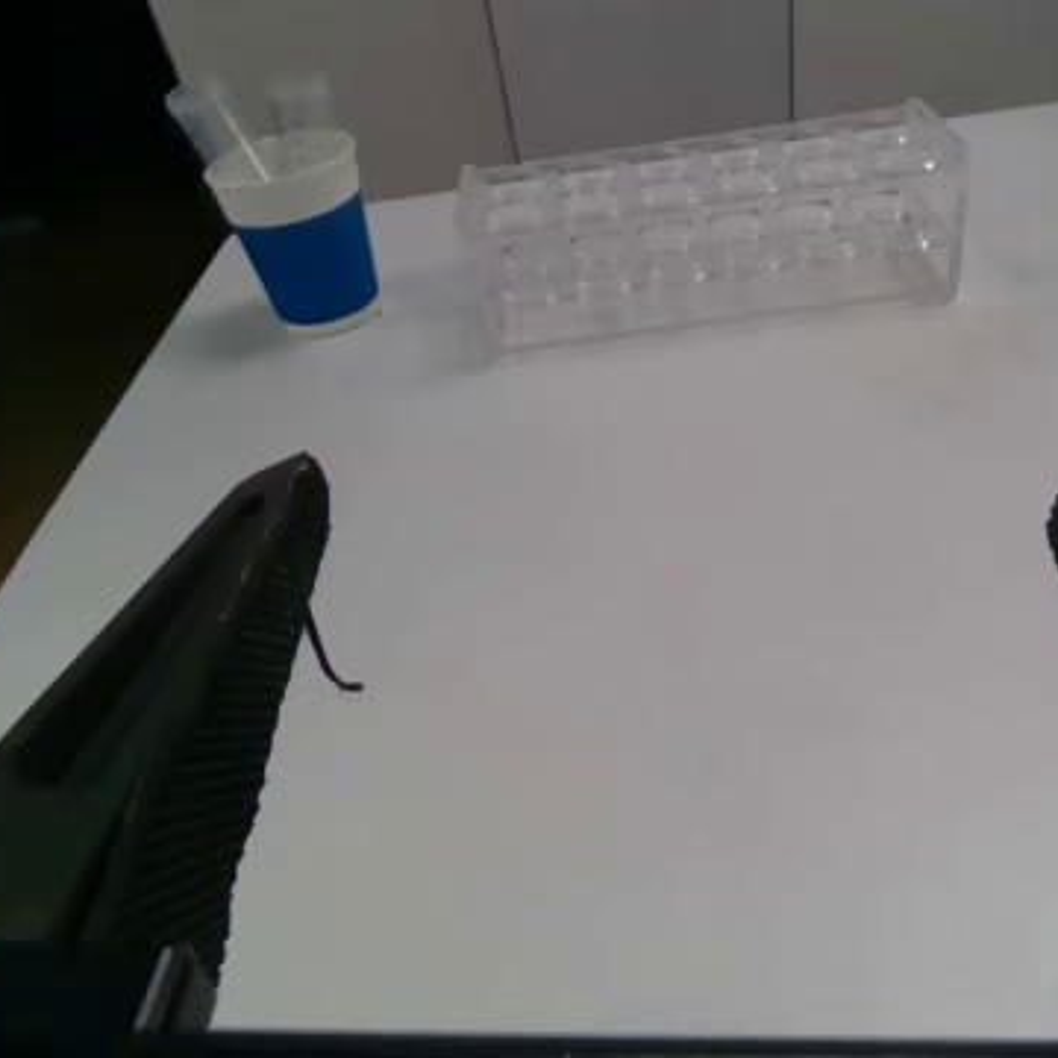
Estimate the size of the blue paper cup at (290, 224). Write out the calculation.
Real size ≈ 10.1 cm
Endpoints: (277, 140), (309, 334)
Size in pixels = sqrt((309 - 277)^2 + (334 - 140)^2) = 197 px
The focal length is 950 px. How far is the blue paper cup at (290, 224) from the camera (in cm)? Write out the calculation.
Depth = focal length * real size / size in pixels = 950 * 10.1 / 197 = 48.7 cm
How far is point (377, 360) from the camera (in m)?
0.496
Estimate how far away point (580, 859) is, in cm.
27.1
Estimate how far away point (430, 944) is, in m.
0.258
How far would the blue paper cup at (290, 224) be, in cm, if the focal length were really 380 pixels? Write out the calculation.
Depth = focal length * real size / size in pixels = 380 * 10.1 / 197 = 19.5 cm
